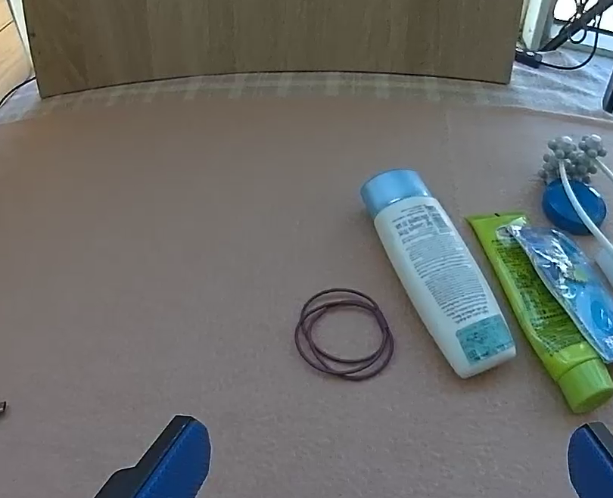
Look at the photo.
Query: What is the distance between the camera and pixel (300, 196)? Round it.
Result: 34 centimetres
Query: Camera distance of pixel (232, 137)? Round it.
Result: 39 centimetres
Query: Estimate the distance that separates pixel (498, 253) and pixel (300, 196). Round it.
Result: 15 centimetres
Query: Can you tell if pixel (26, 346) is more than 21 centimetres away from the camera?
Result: yep
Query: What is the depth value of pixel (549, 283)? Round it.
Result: 24 centimetres
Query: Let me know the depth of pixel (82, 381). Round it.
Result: 25 centimetres
